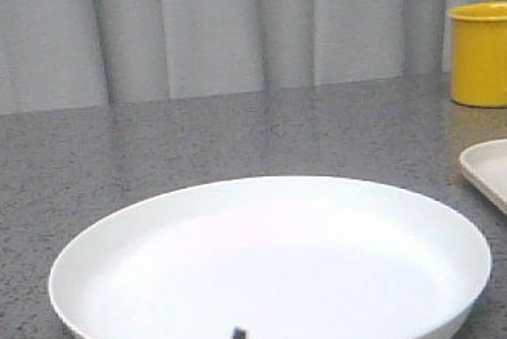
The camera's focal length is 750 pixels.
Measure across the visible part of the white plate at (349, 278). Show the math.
Physical span ~ 17.3 cm
Opposite edges: (49, 286), (483, 286)
Apparent span = 483 - 49 = 434 px
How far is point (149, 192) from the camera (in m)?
0.481
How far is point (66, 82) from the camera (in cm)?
68.9
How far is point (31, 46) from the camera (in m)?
0.675
